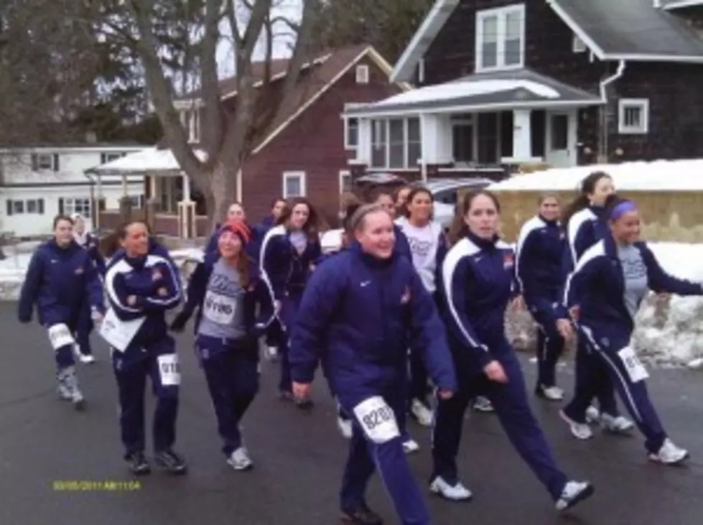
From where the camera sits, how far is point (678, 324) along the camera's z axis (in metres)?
11.8

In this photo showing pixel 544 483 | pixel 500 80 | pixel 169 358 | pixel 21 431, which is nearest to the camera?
pixel 544 483

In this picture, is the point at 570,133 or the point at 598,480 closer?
the point at 598,480

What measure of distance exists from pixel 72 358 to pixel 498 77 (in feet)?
85.0

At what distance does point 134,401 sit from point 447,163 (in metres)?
27.8

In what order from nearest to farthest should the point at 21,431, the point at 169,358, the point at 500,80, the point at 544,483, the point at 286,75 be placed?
the point at 544,483, the point at 169,358, the point at 21,431, the point at 286,75, the point at 500,80

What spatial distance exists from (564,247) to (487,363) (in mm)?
3129

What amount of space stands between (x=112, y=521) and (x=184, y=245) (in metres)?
34.2

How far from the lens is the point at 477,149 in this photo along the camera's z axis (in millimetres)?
35188

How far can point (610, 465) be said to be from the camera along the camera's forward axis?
25.6 feet

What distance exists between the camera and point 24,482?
25.8ft

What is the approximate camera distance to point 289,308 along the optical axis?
1058 cm

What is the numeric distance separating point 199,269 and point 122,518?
1863 millimetres

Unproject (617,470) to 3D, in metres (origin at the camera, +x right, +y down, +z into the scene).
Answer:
(1.70, 1.33, 7.64)

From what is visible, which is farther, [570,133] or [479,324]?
[570,133]

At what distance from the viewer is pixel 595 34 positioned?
104 feet

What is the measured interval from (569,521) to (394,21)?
118ft

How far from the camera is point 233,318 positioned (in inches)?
310

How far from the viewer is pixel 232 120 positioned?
2883 centimetres

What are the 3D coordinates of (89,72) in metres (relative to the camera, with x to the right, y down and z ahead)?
(-5.92, -4.28, 26.98)

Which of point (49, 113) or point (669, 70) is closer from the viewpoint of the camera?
point (669, 70)

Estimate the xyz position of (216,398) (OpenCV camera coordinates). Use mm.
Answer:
(-894, 898, 7906)

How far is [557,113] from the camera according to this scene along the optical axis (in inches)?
1283
